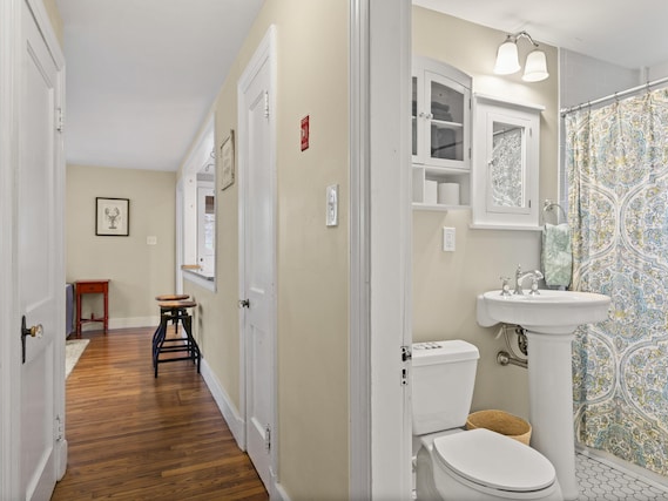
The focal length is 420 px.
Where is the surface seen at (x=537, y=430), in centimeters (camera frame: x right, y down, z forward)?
(97, 86, 200)

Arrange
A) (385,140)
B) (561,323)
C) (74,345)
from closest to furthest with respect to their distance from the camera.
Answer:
1. (385,140)
2. (561,323)
3. (74,345)

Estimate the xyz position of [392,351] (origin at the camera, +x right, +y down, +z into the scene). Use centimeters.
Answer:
(16, 27, 113)

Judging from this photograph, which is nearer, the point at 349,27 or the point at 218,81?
the point at 349,27

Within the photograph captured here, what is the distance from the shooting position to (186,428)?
8.87ft

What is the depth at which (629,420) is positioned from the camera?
2.16 metres

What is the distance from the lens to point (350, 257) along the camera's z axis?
3.93 feet

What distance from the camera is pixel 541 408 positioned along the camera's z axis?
199cm

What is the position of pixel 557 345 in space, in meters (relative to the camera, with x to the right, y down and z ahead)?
(1.05, 0.45, 1.98)

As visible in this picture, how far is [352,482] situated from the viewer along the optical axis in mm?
1172

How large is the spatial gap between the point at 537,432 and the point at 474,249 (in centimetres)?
94

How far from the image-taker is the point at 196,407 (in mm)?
3063

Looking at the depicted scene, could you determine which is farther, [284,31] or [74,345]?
[74,345]

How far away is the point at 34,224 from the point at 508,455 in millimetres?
2011

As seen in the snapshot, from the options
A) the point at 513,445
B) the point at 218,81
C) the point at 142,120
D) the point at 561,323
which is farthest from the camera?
the point at 142,120

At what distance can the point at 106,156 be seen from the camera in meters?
5.45

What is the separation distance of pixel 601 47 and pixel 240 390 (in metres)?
2.94

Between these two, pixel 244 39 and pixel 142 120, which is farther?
pixel 142 120

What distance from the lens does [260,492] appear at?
78.8 inches

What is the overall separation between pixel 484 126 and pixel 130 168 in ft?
17.9

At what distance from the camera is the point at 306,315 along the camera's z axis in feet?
5.07

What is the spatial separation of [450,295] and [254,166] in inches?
49.5

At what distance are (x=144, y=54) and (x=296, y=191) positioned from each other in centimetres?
174
